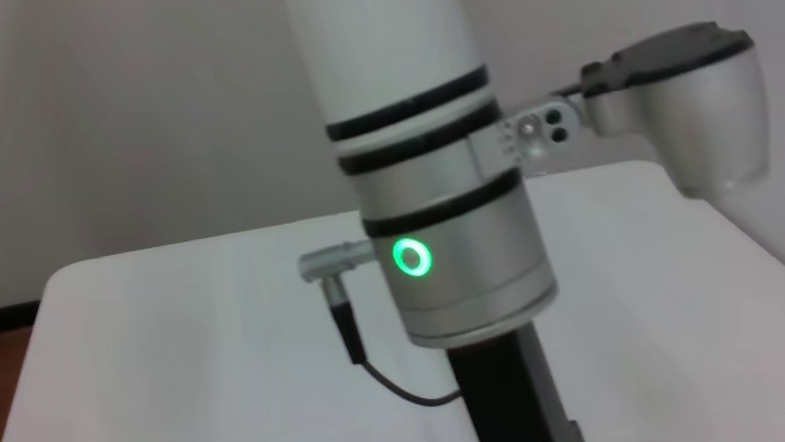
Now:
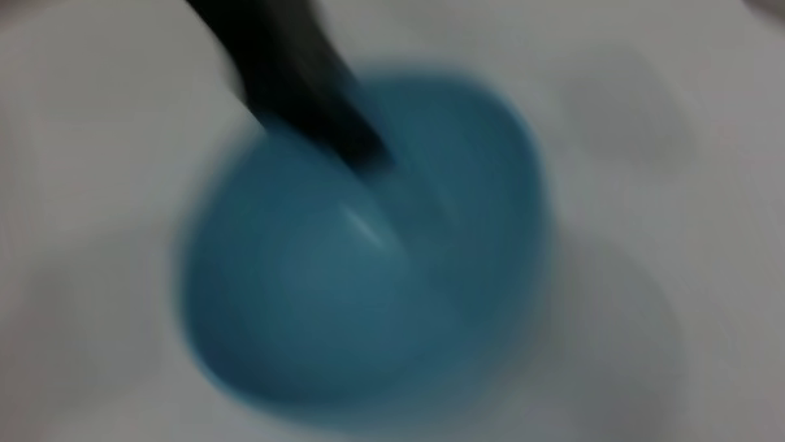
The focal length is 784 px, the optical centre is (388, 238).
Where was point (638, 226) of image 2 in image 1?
out of view
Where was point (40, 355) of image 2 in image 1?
out of view
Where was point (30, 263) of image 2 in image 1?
out of view
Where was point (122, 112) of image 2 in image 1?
[329, 368]
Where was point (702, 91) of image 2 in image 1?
out of view
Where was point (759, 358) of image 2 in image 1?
out of view
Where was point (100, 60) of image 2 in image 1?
[318, 305]
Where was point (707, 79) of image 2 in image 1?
out of view
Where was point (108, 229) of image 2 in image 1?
out of view
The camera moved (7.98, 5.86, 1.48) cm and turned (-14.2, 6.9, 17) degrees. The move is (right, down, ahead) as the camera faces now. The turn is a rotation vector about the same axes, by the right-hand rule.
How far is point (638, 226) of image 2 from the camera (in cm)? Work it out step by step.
Match in image 1: out of view, so can't triangulate
Depth by eye ≈ 37.1 cm
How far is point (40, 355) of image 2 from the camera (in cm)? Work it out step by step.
Match in image 1: out of view, so can't triangulate
Depth by eye ≈ 41.2 cm
